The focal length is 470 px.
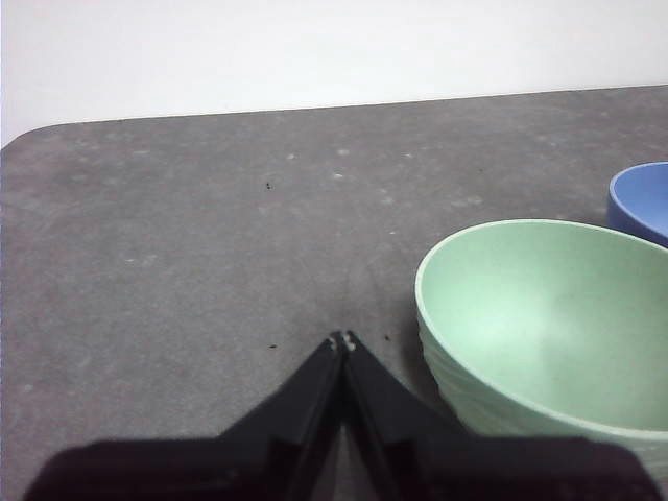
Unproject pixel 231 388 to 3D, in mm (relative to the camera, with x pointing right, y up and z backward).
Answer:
(-66, -82, -282)

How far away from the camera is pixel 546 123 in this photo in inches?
26.48

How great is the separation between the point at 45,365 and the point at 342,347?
267 mm

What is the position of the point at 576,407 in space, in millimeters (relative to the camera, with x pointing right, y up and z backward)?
(125, -83, -253)

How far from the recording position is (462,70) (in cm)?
77.9

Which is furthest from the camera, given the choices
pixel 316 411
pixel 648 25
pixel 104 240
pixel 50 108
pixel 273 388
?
pixel 648 25

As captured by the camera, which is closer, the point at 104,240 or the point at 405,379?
the point at 405,379

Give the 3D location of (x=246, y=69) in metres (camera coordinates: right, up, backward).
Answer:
(-0.146, 0.279, -0.729)

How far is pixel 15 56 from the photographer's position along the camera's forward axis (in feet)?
2.195

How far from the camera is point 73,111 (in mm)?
724

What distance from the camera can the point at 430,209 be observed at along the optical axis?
1.534 ft

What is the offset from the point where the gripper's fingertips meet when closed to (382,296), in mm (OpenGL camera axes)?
(30, -7, -219)

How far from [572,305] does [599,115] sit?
1.725ft

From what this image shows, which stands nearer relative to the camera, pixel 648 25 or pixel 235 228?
pixel 235 228

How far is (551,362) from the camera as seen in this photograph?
27.9cm

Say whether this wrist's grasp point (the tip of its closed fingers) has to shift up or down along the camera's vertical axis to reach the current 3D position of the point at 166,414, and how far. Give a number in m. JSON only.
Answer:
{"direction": "down", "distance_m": 0.065}

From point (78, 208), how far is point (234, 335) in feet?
0.911

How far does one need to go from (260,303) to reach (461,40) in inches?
23.72

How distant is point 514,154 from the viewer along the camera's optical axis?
22.88 inches

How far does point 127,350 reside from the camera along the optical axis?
0.311m

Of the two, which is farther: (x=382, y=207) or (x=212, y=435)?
(x=382, y=207)

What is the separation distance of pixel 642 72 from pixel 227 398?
2.944 feet

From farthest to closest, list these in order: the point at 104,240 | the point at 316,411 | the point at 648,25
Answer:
the point at 648,25, the point at 104,240, the point at 316,411

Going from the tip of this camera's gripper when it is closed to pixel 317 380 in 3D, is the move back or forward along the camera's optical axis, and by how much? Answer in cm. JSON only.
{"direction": "back", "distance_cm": 3.3}

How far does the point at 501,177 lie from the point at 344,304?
0.278 meters

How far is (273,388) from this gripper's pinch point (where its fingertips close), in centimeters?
16.3

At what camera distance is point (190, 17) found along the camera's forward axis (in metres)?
0.679
